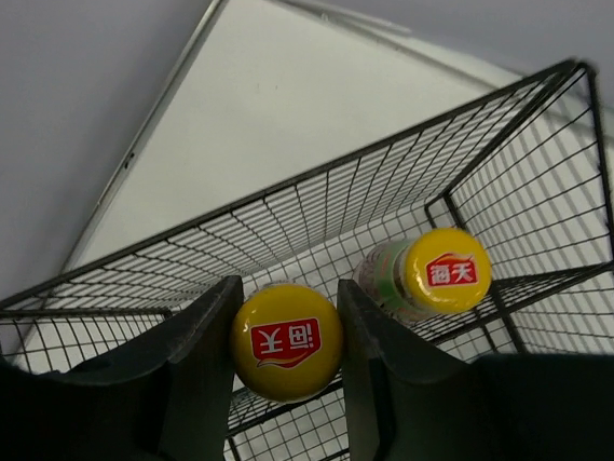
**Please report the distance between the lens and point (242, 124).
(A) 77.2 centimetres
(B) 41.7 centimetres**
(B)

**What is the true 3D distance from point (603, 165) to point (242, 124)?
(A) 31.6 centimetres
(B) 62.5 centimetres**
(A)

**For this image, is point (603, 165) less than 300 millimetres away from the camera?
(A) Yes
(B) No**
(A)

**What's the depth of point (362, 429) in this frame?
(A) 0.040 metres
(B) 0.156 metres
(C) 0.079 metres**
(C)

